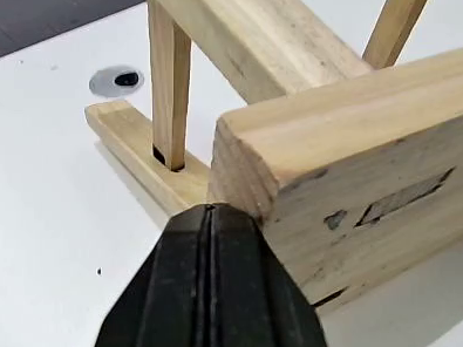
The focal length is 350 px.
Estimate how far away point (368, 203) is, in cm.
10.1
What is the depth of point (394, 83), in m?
0.090
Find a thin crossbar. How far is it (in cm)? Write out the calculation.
Location: (167, 81)
Endpoints: (151, 81), (189, 80)
Span in pixels = √((189 − 151)² + (81 − 80)²) = 38 px
Real span ≈ 2.2 cm
Distance = focal length × real span / span in pixels = 350 × 2.2 / 38 = 20.3 cm
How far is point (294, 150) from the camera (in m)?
0.076
